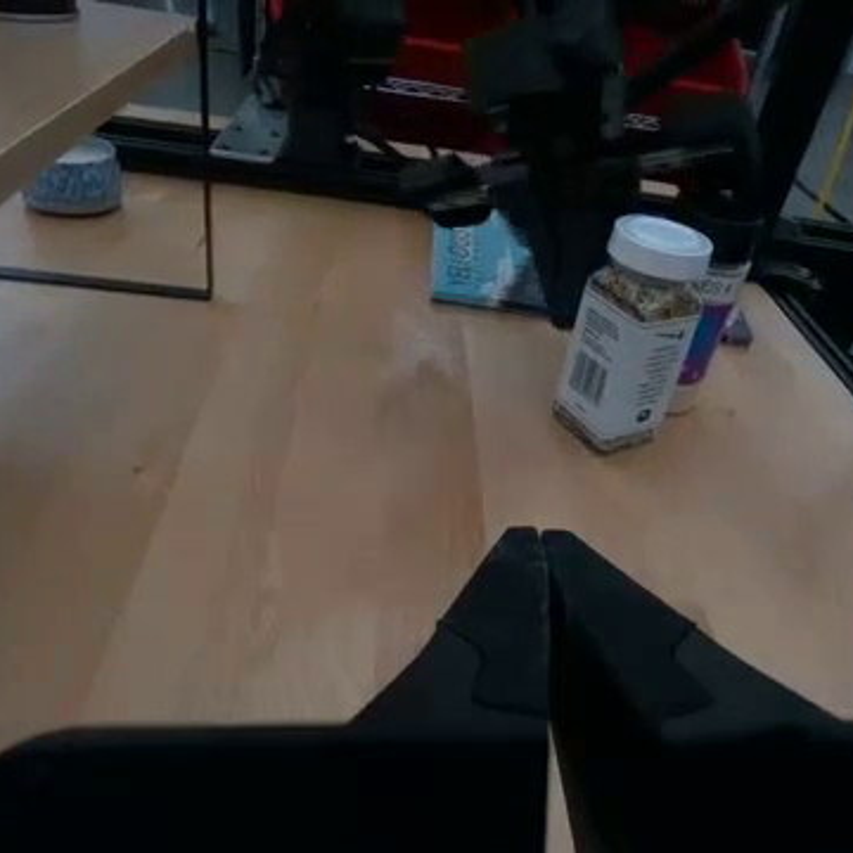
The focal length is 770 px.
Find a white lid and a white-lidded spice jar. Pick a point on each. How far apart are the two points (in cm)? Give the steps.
White lid: pixel (657, 247), depth: about 32.9 cm
White-lidded spice jar: pixel (638, 316), depth: about 34.2 cm
Difference in the image plane: about 2.8 cm
Depth difference = 34.2 - 32.9 = 1.3 cm
Straight-line distance = sqrt(difference in the image plane^2 + depth difference^2) = sqrt(2.8^2 + 1.3^2) = 3.1 cm
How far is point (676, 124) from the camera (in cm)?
35.9
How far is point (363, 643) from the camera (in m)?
0.264
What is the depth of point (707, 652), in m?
0.070
